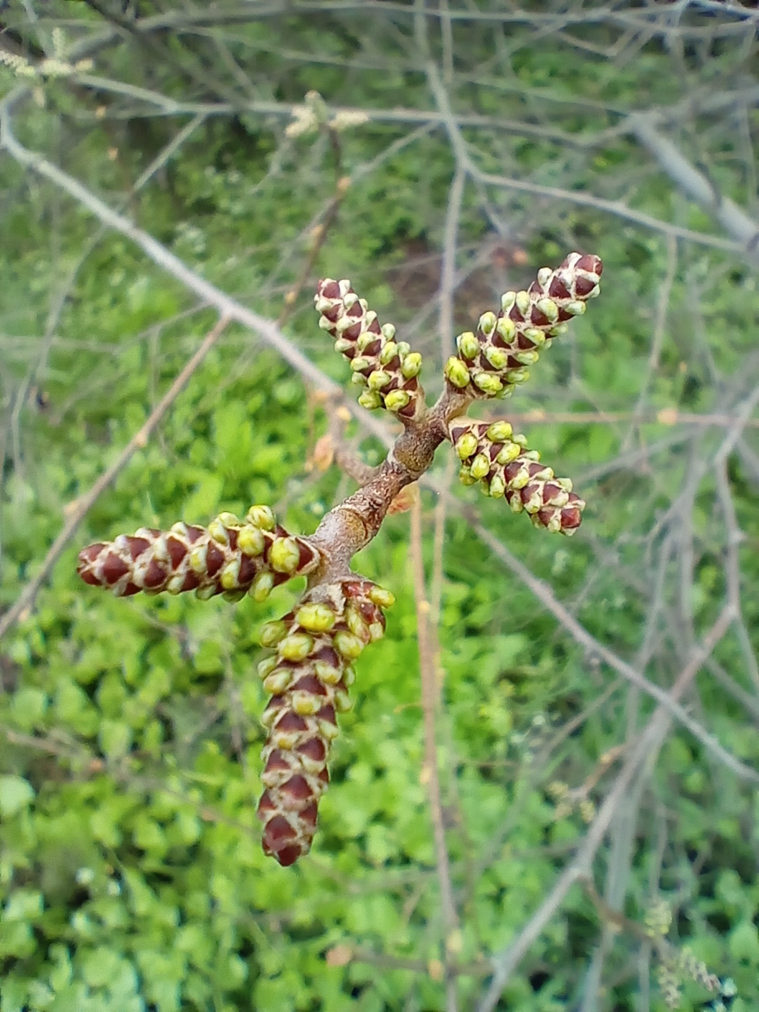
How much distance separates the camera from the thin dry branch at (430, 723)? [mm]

Approximately 208 mm

